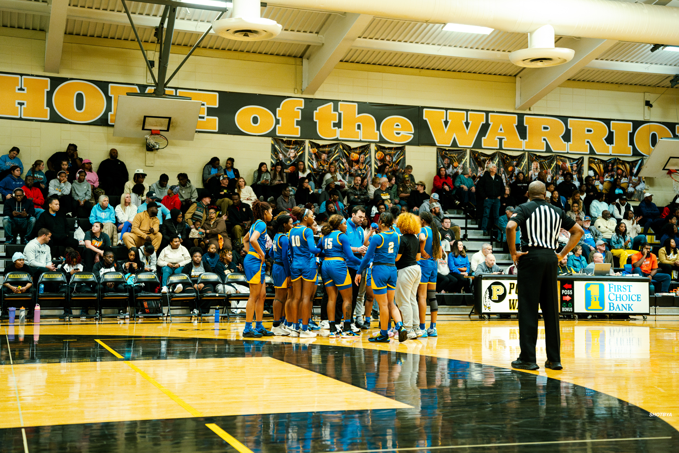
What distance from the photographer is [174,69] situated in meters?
17.4

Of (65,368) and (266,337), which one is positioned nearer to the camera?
(65,368)

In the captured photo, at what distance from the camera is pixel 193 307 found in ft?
39.5

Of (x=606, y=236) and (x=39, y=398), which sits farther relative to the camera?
(x=606, y=236)

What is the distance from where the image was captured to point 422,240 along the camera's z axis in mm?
8570

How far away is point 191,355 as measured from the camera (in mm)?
6637

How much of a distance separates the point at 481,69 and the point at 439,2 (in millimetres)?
7043

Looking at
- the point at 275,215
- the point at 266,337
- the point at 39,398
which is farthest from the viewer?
the point at 275,215

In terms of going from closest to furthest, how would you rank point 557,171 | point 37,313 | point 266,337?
1. point 266,337
2. point 37,313
3. point 557,171

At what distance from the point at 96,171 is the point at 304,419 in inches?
568

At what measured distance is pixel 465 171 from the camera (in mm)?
19656

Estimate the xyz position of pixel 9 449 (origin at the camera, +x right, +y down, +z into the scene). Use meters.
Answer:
(-1.59, 1.07, 3.06)

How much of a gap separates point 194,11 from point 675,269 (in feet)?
45.8

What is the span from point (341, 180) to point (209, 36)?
531 cm

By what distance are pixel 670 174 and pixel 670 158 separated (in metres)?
0.86

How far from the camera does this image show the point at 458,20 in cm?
1366

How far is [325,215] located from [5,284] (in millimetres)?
5988

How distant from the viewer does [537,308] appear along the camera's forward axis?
5.94 metres

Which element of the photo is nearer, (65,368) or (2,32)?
(65,368)

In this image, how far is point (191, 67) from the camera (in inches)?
695

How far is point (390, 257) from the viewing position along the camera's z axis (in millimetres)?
8234

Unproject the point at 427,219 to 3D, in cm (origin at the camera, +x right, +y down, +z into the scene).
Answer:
(126, -11, 902)

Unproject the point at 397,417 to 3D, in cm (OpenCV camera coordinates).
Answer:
(35, 115, 381)
